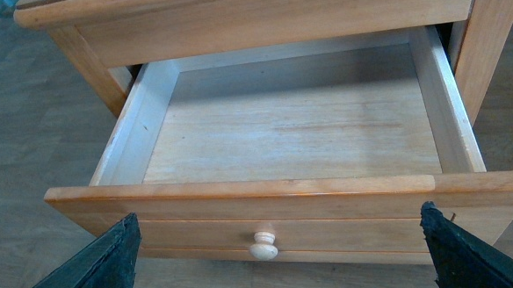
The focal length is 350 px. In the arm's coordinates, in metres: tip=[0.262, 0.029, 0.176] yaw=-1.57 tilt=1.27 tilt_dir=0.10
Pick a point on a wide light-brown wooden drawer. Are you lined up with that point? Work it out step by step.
Wide light-brown wooden drawer: at (317, 205)
Going straight down, the gripper lands: below the image
Gap right in the image ≈ 0.006 m
Gap up in the image ≈ 0.089 m
Image right, in the arm's axes = (cos(yaw), sin(yaw)) = (cos(-1.57), sin(-1.57)) = (0.001, -1.000)
Image up, in the arm's axes = (-sin(yaw), cos(yaw)) = (1.000, 0.001)
Move = gap right × image right + gap up × image up = 0.006 × (0.001, -1.000) + 0.089 × (1.000, 0.001) = (0.089, -0.006) m
Goal = tip + move = (0.262, 0.029) + (0.089, -0.006) = (0.351, 0.023) m
Distance to move = √(0.089² + (-0.006)²) = 0.089 m
Lined up (within 0.02 m)? 0.089 ≥ 0.02, so no
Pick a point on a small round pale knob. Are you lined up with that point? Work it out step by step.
Small round pale knob: at (264, 245)
Going straight down, the gripper lands: below the image
Gap right in the image ≈ -0.045 m
Gap up in the image ≈ 0.082 m
Image right, in the arm's axes = (cos(yaw), sin(yaw)) = (cos(-1.57), sin(-1.57)) = (0.001, -1.000)
Image up, in the arm's axes = (-sin(yaw), cos(yaw)) = (1.000, 0.001)
Move = gap right × image right + gap up × image up = -0.045 × (0.001, -1.000) + 0.082 × (1.000, 0.001) = (0.082, 0.045) m
Goal = tip + move = (0.262, 0.029) + (0.082, 0.045) = (0.344, 0.074) m
Distance to move = √(0.082² + 0.045²) = 0.094 m
Lined up (within 0.02 m)? 0.094 ≥ 0.02, so no
